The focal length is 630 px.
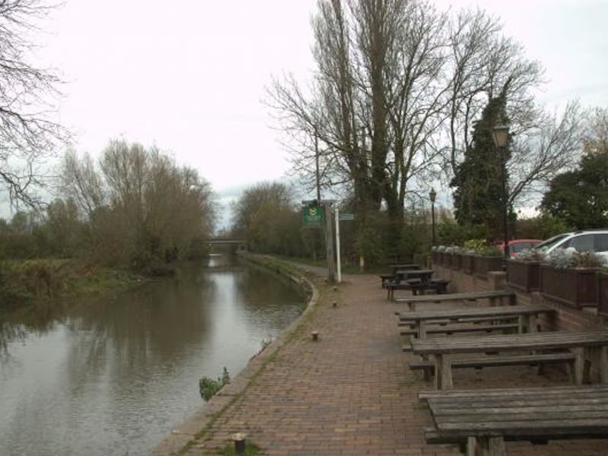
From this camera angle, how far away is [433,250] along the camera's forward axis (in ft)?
76.1

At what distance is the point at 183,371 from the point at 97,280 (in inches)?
946

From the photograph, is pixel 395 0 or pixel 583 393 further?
pixel 395 0

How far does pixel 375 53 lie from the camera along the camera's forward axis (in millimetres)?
27766

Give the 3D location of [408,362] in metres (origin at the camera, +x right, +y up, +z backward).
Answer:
(1.38, -1.78, -8.37)

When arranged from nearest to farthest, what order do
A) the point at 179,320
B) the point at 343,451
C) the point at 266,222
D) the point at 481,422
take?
the point at 481,422 → the point at 343,451 → the point at 179,320 → the point at 266,222

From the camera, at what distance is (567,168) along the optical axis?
33906 millimetres

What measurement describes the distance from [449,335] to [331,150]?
17.9 m

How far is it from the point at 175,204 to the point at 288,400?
46187mm

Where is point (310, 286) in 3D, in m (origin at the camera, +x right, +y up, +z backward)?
(0.27, -2.43, -26.08)

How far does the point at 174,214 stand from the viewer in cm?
5150

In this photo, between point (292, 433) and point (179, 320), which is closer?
point (292, 433)

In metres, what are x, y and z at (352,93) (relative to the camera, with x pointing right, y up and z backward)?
(2.18, 6.09, -28.52)

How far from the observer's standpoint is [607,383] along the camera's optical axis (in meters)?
5.39

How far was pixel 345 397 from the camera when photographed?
6578mm

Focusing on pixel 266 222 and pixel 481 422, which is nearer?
pixel 481 422

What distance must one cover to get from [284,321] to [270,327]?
1.09 m

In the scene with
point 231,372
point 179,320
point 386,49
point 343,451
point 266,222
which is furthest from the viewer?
point 266,222

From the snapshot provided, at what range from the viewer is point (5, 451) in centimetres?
786

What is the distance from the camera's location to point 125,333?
18.2m

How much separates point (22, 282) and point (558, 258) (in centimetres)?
2655

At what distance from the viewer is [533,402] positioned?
3941 millimetres

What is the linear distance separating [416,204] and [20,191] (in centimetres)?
2029
